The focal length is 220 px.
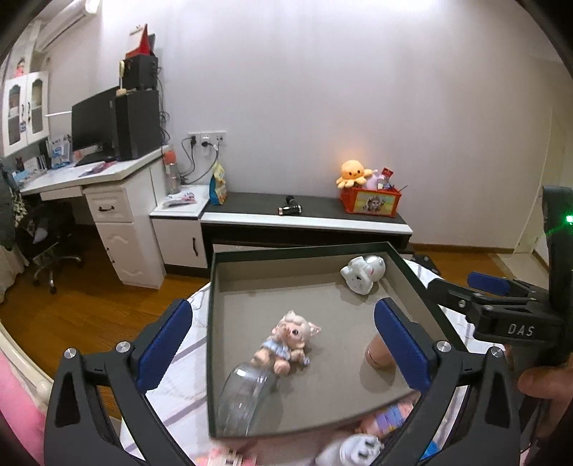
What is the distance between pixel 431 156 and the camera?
3.967ft

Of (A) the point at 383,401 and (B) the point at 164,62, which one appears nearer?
(A) the point at 383,401

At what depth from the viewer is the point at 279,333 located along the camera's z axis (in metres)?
0.206

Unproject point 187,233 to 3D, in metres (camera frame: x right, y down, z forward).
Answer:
(-0.497, -0.011, 1.097)

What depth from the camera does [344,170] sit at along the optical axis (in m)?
1.171

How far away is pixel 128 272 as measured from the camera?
3.518 feet

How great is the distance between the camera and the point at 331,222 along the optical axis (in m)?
1.122

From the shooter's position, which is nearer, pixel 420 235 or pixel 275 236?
pixel 275 236

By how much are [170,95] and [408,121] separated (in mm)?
1483

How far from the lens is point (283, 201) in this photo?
128.9 centimetres

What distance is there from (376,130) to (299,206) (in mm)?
686

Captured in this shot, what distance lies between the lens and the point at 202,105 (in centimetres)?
107.1

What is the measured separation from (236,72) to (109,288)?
152.4 cm

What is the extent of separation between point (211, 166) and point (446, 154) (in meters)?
1.637

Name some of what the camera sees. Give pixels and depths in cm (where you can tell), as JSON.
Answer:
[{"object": "pig doll", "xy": [287, 338], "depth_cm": 21.3}, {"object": "white desk", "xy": [106, 200], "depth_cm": 80.2}, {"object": "dark-rimmed box", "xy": [215, 286]}, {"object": "pink round tin", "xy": [378, 353], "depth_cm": 20.4}, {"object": "clear glass jar", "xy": [243, 397]}]

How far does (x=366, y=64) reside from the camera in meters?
0.921

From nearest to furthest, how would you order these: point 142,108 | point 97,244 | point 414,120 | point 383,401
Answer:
point 383,401 → point 142,108 → point 414,120 → point 97,244

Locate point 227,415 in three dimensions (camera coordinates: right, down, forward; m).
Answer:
(-0.045, 0.151, 0.136)
